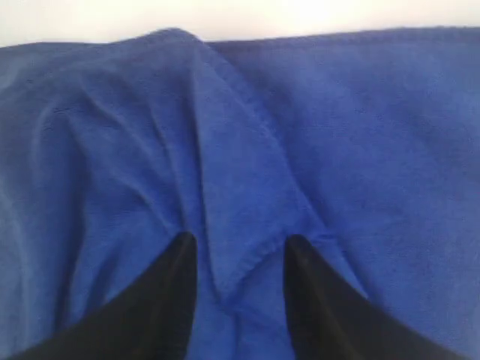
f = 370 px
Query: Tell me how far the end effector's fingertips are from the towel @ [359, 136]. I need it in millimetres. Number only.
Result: 85
